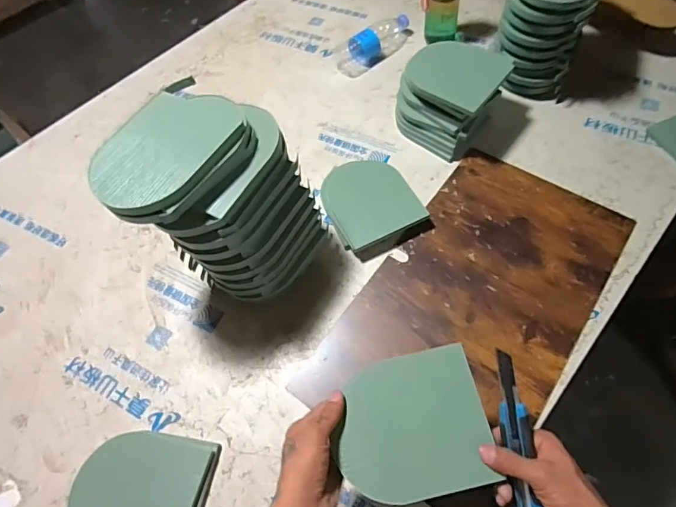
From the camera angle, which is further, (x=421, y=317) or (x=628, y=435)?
(x=628, y=435)

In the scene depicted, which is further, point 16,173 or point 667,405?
point 667,405

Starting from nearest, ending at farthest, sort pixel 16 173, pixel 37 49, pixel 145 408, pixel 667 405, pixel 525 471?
pixel 525 471 → pixel 145 408 → pixel 16 173 → pixel 667 405 → pixel 37 49

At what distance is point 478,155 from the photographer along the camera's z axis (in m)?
0.876

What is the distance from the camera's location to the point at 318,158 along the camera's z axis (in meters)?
0.912

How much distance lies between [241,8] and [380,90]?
51.2cm

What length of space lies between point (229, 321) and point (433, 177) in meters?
0.460

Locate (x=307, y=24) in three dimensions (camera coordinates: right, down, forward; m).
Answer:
(-0.077, -0.591, 1.121)

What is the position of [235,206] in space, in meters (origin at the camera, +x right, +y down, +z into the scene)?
(-0.129, -0.061, 0.573)

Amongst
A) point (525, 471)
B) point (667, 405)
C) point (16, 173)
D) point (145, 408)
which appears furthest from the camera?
point (667, 405)

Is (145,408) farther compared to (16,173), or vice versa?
(16,173)

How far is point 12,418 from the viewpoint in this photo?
2.395ft

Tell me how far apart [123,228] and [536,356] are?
30.07 inches

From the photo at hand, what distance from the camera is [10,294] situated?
83.4 centimetres

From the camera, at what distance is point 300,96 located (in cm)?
100.9

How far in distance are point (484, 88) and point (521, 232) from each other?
263mm

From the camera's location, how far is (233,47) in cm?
109.8

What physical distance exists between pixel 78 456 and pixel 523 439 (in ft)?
2.044

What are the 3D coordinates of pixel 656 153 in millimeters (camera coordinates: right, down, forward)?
(619, -194, 832)

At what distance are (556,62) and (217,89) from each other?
752 mm

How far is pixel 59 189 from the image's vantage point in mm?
939

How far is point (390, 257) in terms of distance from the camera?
2.582 ft

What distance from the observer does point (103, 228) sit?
0.877 meters
